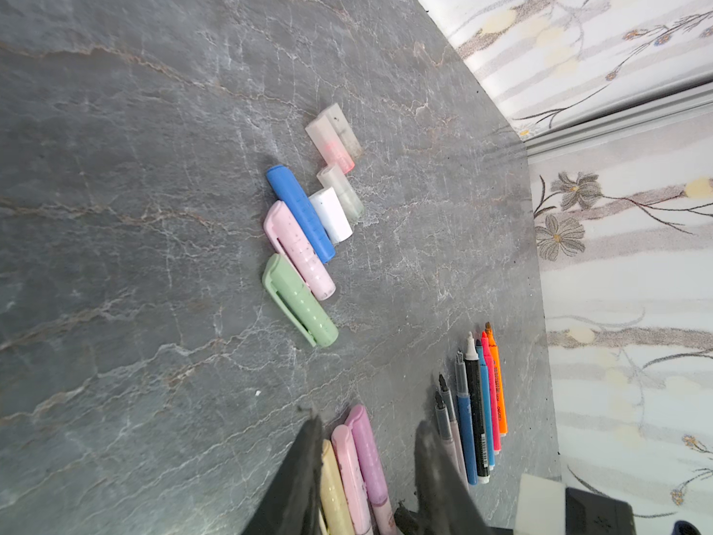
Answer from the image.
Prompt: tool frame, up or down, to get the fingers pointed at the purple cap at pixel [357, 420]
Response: down

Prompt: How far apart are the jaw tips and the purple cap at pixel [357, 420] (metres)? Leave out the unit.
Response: 0.111

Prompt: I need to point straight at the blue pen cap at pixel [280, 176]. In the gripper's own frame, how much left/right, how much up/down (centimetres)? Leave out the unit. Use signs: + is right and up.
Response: -4.6, 4.3

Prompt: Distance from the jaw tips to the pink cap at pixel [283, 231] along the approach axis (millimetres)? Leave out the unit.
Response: 93

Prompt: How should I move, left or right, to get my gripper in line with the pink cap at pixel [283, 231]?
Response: left

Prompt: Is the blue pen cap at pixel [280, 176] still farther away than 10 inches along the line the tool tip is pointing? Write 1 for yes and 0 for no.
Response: 0

